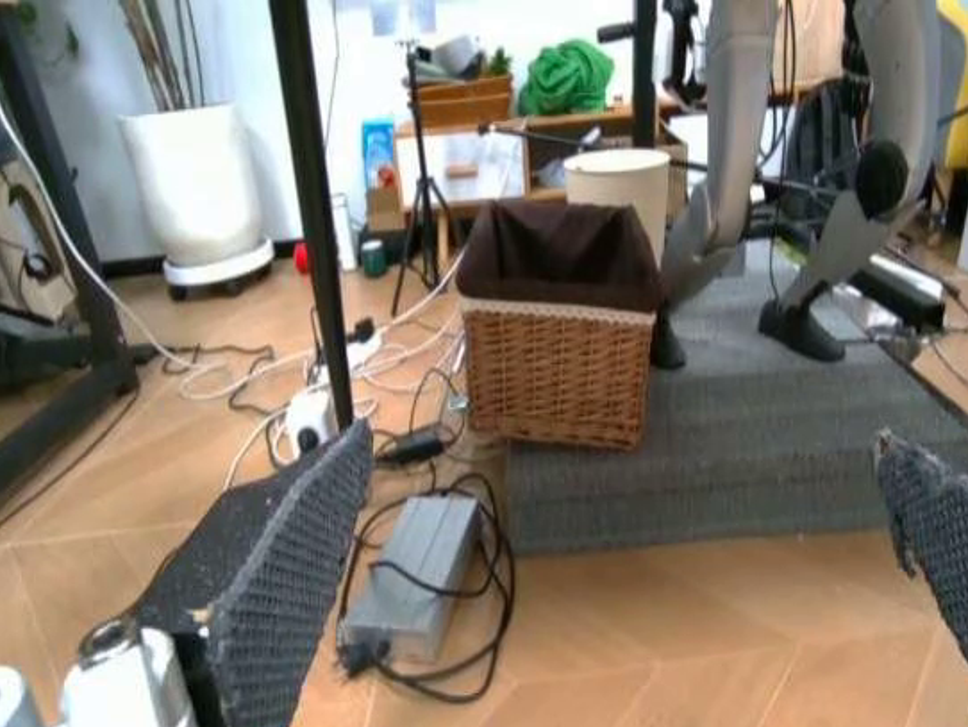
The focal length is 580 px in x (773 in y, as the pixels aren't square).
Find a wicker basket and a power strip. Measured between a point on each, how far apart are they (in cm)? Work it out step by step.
Wicker basket: at (558, 370), depth ≈ 93.9 cm
Power strip: at (404, 617), depth ≈ 85.0 cm
Difference in the image plane ≈ 35.9 cm
Depth difference = 93.9 − 85.0 = 8.9 cm
Straight-line distance = √(difference in the image plane² + depth difference²) = √(35.9² + 8.9²) = 37.0 cm
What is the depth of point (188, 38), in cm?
213.2
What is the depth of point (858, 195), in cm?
103.0
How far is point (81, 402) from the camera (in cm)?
144.2
